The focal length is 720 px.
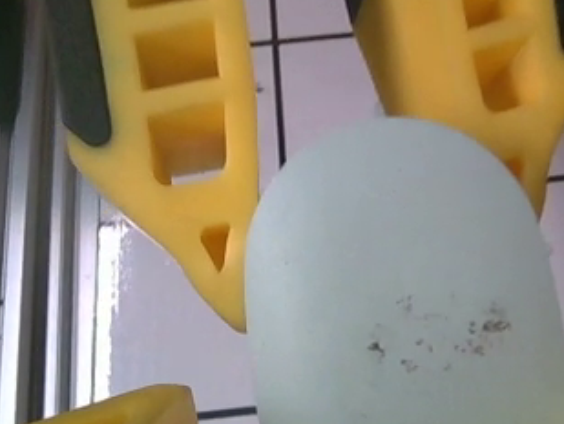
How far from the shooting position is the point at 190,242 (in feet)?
0.34

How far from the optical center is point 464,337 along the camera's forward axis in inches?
3.47

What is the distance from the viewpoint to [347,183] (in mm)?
94

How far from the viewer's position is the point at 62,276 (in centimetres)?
38.6

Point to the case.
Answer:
(402, 384)

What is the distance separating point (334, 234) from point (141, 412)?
30mm

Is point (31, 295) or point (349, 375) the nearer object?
point (349, 375)

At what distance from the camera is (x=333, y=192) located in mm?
94

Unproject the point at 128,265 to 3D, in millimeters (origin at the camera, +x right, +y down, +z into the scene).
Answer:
(-77, 27, 386)

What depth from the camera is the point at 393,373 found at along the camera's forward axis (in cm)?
8.7

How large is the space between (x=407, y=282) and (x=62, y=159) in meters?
0.34

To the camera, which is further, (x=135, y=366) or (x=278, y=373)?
(x=135, y=366)

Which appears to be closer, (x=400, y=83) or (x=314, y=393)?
(x=314, y=393)

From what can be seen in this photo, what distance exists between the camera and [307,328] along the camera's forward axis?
0.09 m

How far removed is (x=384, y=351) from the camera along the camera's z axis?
0.289 feet

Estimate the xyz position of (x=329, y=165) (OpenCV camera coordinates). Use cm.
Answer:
(0.6, -0.6, 9.5)

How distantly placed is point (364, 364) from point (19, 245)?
0.34 meters
